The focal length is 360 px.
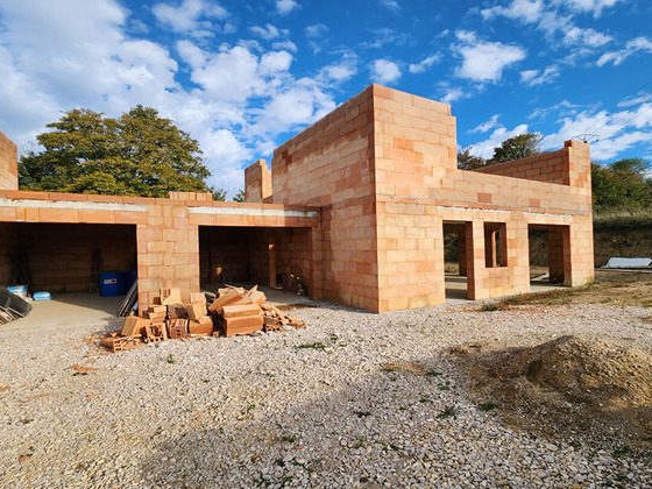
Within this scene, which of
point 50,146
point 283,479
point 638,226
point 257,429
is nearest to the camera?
point 283,479

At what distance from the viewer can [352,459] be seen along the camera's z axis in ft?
9.79

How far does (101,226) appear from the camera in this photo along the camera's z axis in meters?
14.3

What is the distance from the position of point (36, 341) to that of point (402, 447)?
7.27m

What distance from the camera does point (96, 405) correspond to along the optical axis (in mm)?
4280

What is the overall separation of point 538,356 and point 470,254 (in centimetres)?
668

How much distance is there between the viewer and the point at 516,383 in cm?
407

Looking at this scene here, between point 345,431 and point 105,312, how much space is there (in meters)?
8.68

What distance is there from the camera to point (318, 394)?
4.31 meters

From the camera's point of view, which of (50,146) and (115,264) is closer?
(115,264)

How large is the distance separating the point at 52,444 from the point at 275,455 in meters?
2.12

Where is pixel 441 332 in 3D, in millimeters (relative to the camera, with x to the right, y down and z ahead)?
(2269, 1707, 6845)

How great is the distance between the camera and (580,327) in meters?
6.77

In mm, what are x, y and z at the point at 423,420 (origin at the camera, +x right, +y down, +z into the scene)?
(977, 1756, 3519)

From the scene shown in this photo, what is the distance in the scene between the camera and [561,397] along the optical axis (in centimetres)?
369

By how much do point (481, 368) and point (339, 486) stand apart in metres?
2.91

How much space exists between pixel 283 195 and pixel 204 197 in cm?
395

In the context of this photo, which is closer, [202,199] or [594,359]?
[594,359]

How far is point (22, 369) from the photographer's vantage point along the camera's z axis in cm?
555

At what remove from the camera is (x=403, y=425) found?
3.45 metres

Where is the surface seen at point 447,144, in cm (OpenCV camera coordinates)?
(350, -285, 1005)

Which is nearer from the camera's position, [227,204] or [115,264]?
[227,204]

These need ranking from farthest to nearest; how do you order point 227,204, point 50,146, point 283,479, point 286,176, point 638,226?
point 50,146 > point 638,226 > point 286,176 > point 227,204 > point 283,479
